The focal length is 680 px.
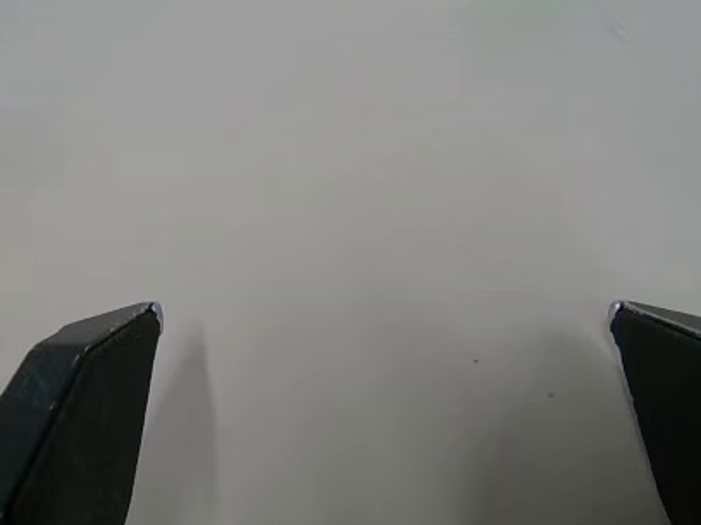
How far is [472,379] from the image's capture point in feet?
0.356

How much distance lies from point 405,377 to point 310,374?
0.016 metres

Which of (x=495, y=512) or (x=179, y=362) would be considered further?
(x=179, y=362)

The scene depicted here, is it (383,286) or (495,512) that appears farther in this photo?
(383,286)

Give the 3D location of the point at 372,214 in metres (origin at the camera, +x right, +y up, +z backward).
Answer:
(0.005, 0.010, -0.141)

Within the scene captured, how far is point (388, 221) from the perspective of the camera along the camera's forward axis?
0.454ft

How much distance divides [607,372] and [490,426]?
0.068 ft

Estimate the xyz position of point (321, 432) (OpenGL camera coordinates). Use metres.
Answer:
(-0.005, -0.027, -0.105)

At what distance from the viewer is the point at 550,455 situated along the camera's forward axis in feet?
0.319

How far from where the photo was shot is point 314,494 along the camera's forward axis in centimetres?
9.8

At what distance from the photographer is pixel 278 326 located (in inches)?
4.81

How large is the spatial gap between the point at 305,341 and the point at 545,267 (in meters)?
0.045

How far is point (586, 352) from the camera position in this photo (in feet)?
0.359

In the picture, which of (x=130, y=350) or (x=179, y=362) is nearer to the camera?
(x=130, y=350)

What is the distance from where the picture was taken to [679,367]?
0.084m

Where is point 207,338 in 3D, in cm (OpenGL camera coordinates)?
(-2.6, -1.4, -12.2)

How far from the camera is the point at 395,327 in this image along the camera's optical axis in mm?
118

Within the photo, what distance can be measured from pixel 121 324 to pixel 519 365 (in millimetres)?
61

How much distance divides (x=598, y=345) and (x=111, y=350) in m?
0.075

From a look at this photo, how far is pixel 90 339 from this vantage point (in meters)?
0.080
